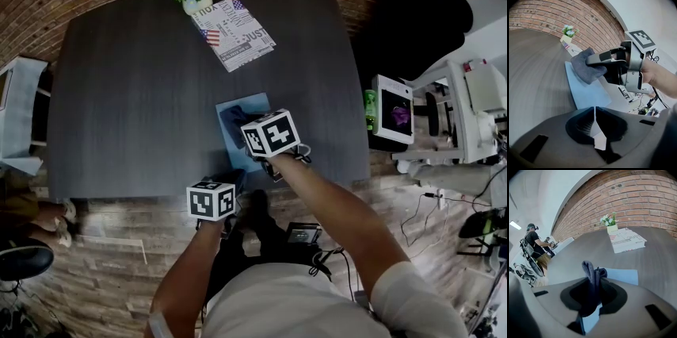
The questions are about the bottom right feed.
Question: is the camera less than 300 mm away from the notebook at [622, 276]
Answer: yes

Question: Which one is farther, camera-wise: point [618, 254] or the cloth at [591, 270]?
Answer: Point [618, 254] is farther.

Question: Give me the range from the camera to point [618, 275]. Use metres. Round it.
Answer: The depth is 0.14 m.

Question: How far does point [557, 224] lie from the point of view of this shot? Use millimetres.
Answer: The depth is 1320 mm.

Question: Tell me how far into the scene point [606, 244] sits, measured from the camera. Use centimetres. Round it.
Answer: About 32 cm from the camera.

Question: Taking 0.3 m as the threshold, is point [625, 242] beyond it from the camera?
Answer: no

